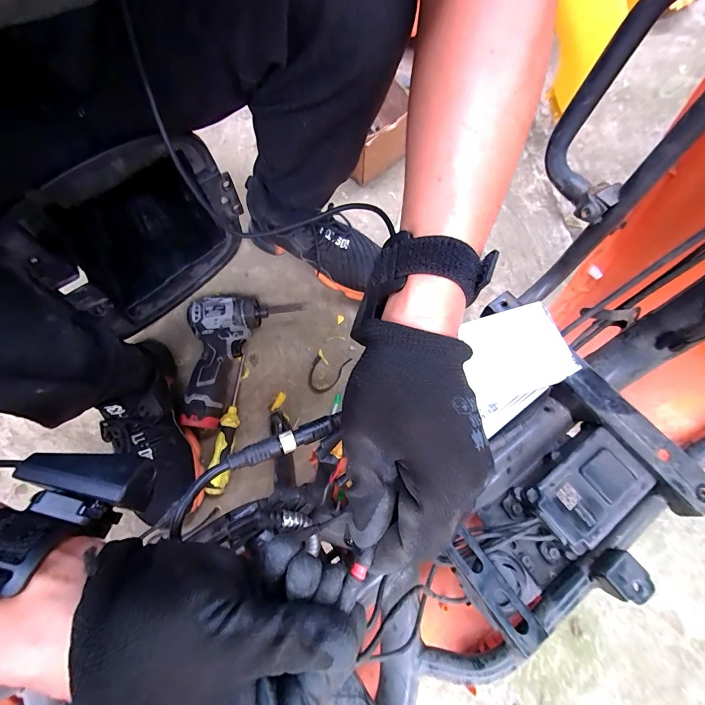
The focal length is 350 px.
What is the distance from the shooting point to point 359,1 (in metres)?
0.19

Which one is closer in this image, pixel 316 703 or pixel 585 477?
pixel 316 703

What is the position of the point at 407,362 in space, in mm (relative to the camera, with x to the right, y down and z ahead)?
(27, 5, 172)

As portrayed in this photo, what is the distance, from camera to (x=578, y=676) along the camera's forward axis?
450 mm

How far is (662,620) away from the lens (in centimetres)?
46.5

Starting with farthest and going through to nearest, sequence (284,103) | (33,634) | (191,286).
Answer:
1. (191,286)
2. (284,103)
3. (33,634)

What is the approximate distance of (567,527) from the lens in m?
0.28

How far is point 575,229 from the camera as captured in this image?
0.63 m

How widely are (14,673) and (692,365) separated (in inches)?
23.81

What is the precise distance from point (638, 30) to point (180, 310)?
62.3cm

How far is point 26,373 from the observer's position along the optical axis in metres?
0.29

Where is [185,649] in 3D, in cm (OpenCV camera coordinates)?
(-6.8, 12.1, 14.4)

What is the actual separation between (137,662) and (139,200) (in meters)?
0.69

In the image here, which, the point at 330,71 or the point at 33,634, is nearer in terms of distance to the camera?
the point at 33,634

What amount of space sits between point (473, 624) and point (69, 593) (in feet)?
1.03

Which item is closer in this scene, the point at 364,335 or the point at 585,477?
the point at 364,335

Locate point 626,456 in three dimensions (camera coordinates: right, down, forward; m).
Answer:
(0.226, 0.086, 0.292)

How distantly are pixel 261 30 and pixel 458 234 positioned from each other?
0.17m

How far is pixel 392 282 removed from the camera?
195 millimetres

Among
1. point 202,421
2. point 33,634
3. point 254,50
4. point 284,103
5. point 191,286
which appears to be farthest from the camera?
point 191,286

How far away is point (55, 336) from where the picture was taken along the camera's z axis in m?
0.32

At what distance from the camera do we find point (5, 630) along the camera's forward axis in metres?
0.14

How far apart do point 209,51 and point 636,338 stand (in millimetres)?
400
